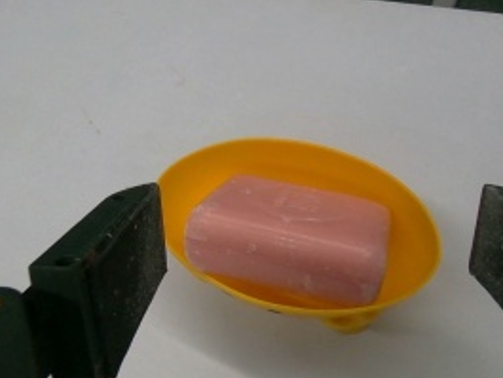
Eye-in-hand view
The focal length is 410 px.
What's the depth of the pink soap bar in this frame? Give it in inches.
About 5.9 inches from the camera.
Work out how long the pink soap bar is. Give it in inches.
I'd guess 2.9 inches.
